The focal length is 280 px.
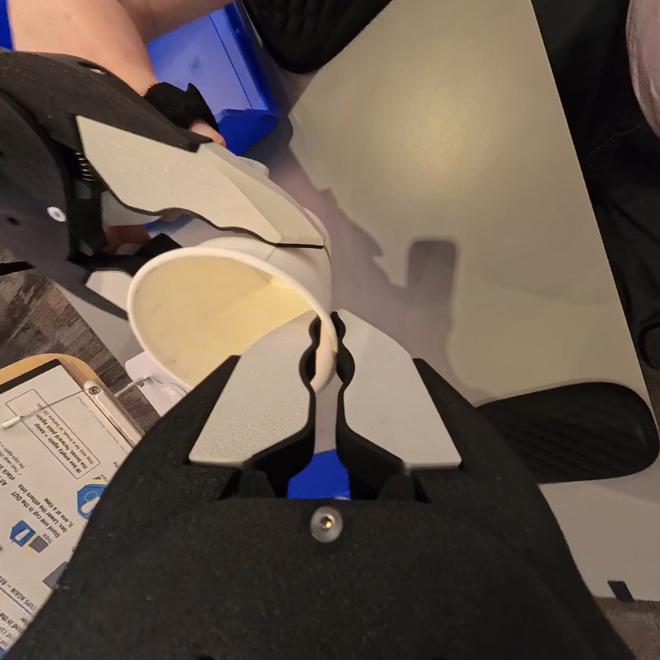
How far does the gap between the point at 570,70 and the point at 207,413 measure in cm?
48.2

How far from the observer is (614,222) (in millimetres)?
339

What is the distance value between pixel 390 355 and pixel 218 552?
0.071 m

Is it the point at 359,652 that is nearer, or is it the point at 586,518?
the point at 359,652

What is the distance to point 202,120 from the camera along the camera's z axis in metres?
0.118

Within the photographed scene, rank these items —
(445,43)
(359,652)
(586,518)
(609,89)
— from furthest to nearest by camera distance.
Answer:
(586,518), (609,89), (445,43), (359,652)

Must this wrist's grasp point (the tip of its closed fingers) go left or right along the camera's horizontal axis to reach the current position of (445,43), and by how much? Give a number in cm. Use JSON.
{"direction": "right", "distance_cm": 9.8}

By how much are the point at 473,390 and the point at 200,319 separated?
0.335 m

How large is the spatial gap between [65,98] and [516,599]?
169 millimetres

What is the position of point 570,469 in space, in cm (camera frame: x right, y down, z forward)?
(28.9, 16.8, 33.3)

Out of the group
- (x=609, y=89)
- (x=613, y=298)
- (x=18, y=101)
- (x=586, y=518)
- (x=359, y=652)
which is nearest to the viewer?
(x=359, y=652)

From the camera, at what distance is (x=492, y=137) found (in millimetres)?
248

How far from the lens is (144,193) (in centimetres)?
10.8

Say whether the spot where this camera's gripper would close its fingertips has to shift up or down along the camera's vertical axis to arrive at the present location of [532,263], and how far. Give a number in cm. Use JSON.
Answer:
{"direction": "up", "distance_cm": 5.9}

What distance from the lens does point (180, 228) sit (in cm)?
39.0

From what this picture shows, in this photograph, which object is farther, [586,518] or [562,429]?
[586,518]

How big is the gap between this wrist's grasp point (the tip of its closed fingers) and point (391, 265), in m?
0.202

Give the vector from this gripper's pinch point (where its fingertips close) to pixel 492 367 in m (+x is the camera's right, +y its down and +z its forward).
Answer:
(0.195, 0.053, 0.188)

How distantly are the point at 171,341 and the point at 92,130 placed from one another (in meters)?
0.084

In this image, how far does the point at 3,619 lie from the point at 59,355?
11.42 inches

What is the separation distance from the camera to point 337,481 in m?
0.383

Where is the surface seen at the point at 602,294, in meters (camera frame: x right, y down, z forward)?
(0.266, -0.034, 0.270)

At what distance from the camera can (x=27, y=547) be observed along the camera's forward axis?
0.322 m

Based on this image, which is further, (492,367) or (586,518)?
(586,518)

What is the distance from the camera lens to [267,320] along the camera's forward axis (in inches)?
6.37

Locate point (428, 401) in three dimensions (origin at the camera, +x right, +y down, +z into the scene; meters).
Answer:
(0.028, 0.021, 0.080)

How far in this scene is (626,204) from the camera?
12.92 inches
